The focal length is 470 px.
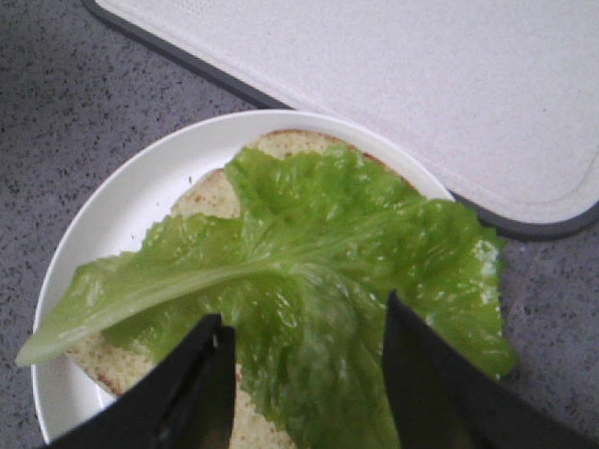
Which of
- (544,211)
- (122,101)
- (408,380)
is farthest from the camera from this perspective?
(122,101)

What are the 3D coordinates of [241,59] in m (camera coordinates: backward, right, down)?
(-0.259, -0.032, -0.090)

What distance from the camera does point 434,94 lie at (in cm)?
24.6

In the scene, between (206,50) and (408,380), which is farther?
(206,50)

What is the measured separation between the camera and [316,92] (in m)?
0.249

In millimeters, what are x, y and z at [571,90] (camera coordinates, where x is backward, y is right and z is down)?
(-243, 138, -68)

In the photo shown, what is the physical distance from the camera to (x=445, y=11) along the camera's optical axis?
267 mm

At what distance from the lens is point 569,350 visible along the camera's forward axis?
0.201 meters

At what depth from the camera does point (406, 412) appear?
9.7 cm

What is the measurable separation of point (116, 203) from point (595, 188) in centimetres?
22.1

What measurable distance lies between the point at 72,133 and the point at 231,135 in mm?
91

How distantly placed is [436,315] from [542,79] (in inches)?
5.96

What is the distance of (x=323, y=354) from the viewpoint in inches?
6.44

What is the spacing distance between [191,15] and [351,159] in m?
0.138

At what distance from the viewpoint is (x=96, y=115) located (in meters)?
0.256

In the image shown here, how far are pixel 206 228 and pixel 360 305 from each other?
0.068 metres

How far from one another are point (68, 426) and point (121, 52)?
196 mm

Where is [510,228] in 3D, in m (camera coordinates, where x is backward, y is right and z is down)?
(-0.216, 0.095, 0.002)

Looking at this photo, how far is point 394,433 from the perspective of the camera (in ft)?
0.517

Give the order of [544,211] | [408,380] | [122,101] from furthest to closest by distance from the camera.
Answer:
[122,101]
[544,211]
[408,380]

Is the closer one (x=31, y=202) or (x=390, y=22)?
(x=31, y=202)

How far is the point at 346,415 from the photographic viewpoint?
0.157 meters

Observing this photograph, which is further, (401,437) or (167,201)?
(167,201)
